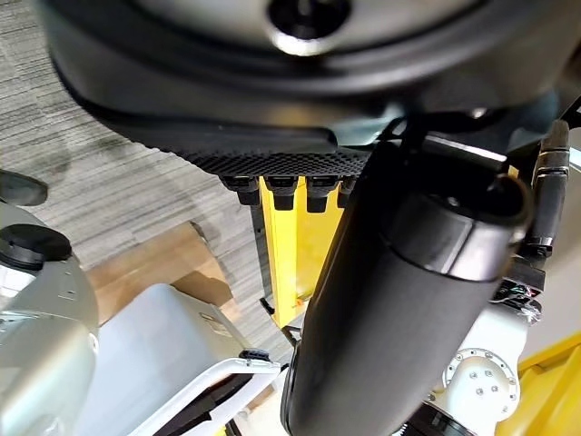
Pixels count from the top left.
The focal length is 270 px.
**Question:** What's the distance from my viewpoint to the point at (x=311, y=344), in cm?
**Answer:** 7.3 centimetres.

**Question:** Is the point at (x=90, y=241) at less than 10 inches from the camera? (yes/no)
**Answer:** No.

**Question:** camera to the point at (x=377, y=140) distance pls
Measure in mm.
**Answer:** 58 millimetres.

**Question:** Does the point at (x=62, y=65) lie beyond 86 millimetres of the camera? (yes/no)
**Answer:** No.

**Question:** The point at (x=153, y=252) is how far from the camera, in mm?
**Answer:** 814 millimetres.

